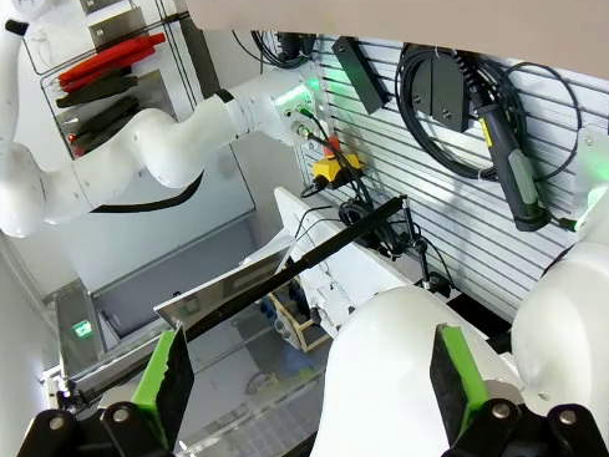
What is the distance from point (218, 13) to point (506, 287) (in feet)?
2.513

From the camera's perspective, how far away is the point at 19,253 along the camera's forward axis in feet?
13.776

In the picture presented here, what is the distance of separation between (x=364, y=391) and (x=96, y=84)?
14.874ft

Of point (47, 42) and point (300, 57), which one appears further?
point (47, 42)

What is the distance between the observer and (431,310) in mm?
308

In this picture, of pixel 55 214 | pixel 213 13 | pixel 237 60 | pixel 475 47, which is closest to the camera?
pixel 475 47

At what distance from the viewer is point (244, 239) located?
16.991 feet

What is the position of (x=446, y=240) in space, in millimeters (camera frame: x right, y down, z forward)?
(268, 25, 822)

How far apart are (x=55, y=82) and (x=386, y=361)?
15.255 feet

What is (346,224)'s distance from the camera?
1.039 metres

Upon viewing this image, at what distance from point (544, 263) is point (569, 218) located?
10.5 centimetres

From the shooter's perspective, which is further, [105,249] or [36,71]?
[105,249]

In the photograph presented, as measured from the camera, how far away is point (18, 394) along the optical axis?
2498mm

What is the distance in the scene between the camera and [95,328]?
415.1 cm

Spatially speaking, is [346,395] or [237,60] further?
[237,60]

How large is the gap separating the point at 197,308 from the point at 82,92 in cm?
379.1

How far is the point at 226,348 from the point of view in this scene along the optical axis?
4177 millimetres

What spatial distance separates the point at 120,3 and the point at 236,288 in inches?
159.76

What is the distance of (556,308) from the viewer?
31.4cm

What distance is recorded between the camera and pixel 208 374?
13.233 ft

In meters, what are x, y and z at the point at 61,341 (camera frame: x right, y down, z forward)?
(-2.411, 1.147, 3.947)

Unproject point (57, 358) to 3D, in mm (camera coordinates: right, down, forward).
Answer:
(-2350, 1257, 3746)

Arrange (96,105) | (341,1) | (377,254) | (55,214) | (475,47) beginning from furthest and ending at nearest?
(96,105), (377,254), (55,214), (341,1), (475,47)
